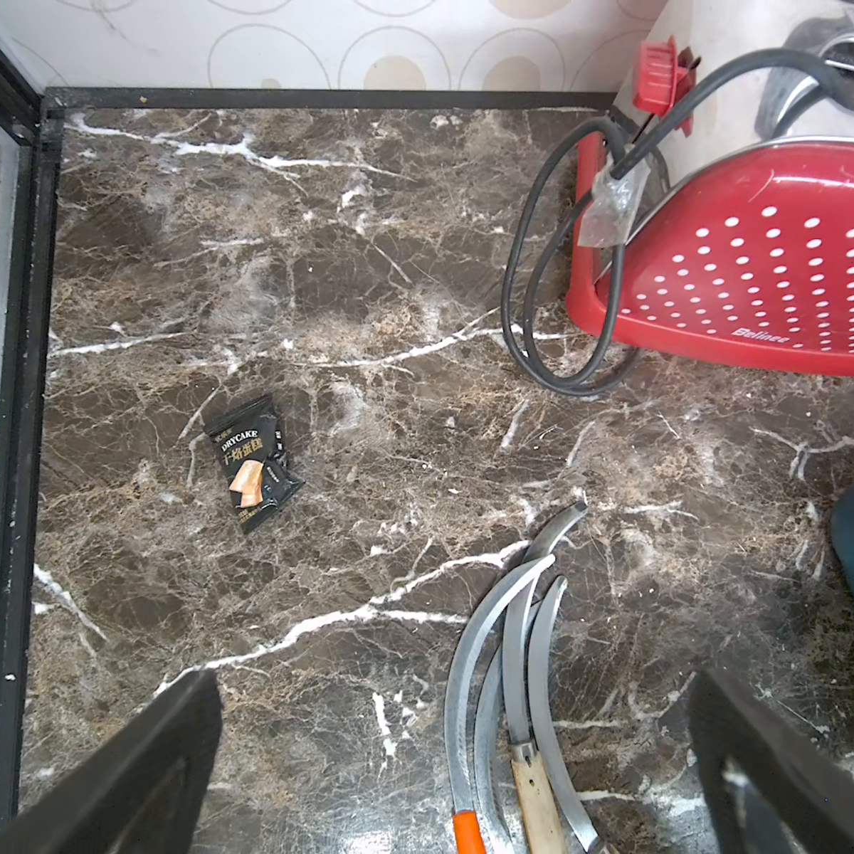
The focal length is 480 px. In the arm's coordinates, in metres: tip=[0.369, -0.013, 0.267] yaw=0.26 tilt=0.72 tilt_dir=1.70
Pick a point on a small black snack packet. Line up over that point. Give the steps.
Small black snack packet: at (245, 434)
Going straight down, the gripper lands at: (418, 594)
Error right in the picture ≈ -0.122 m
Error up in the picture ≈ 0.104 m
Picture right, in the arm's axes = (cos(yaw), sin(yaw)) = (cos(0.26), sin(0.26)) = (0.966, 0.257)
Picture up, in the arm's axes = (-sin(yaw), cos(yaw)) = (-0.257, 0.966)
Move = error right · picture right + error up · picture up = -0.122 · (0.966, 0.257) + 0.104 · (-0.257, 0.966) = (-0.145, 0.069) m
Goal = tip + move = (0.369, -0.013) + (-0.145, 0.069) = (0.224, 0.056) m
Distance to move = √((-0.145)² + 0.069²) = 0.161 m
Lined up before moving (within 0.02 m)? 0.161 ≥ 0.02, so no
